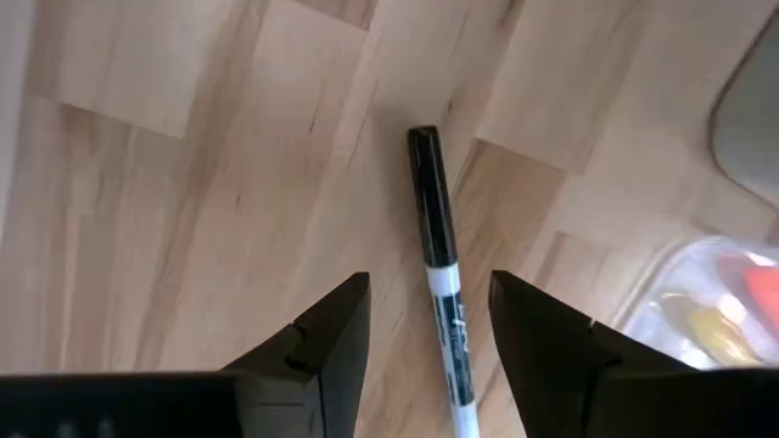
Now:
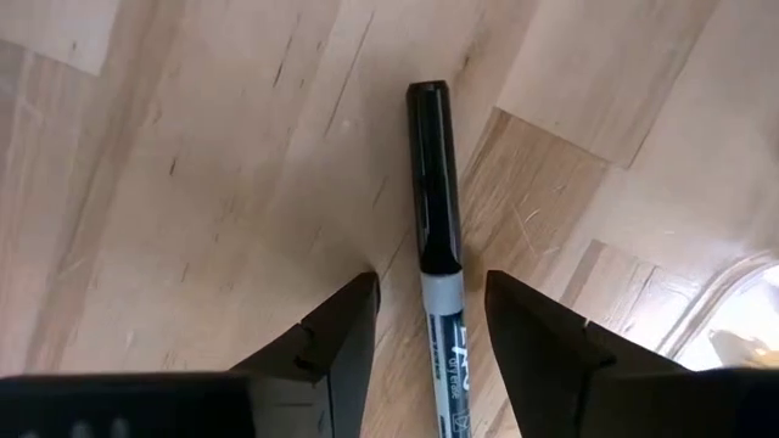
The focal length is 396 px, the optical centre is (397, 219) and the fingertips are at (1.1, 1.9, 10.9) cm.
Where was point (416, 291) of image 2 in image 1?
[423, 279]
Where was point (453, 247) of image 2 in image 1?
[449, 245]
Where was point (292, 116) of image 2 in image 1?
[323, 156]
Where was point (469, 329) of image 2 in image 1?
[466, 305]
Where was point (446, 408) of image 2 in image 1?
[451, 366]
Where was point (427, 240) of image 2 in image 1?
[429, 241]
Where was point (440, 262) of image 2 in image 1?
[439, 257]
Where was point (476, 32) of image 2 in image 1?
[456, 87]
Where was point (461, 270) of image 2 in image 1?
[457, 262]
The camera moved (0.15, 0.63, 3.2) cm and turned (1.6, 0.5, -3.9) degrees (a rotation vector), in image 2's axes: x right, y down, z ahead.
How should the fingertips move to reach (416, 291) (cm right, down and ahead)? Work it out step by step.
In image 1: (423, 279)
Lens distortion: small
Without the rotation = (423, 279) rotated by (-1.6, -0.5, 3.9) degrees = (415, 292)
Shift in x = 415 - 416 = -1 px, too small to triangulate
Depth: about 10.5 cm
Right of the camera = (x - centre x) * depth / focal length = (416 - 397) * 10.5 / 396 = 0.5 cm
Down from the camera = (y - centre y) * depth / focal length = (291 - 219) * 10.5 / 396 = 1.9 cm
Offset = (right, down, depth) - fingertips = (0.5, 1.9, 10.5) - (1.1, 1.9, 10.9) = (-0.6, 0.0, -0.4) cm
Between the fingers? yes
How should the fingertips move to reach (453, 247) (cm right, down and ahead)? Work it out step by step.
In image 1: (449, 245)
Lens distortion: small
Without the rotation = (449, 245) rotated by (-1.6, -0.5, 3.9) degrees = (443, 259)
Shift in y = 259 - 247 = 12 px
Pixels from centre = 259 - 219 = 40 px
Depth = (focal length * move down - pixels from centre * move ahead) / shift = (396 * 0.63 - 40 * 3.2) / 12 = (249.48 - 128) / 12 = 121.48 / 12 = 10.1 cm
Right of the camera = (x - centre x) * depth / focal length = (453 - 397) * 10.1 / 396 = 1.4 cm
Down from the camera = (y - centre y) * depth / focal length = (247 - 219) * 10.1 / 396 = 0.7 cm
Offset = (right, down, depth) - fingertips = (1.4, 0.7, 10.1) - (1.1, 1.9, 10.9) = (0.3, -1.2, -0.8) cm
Between the fingers? maybe
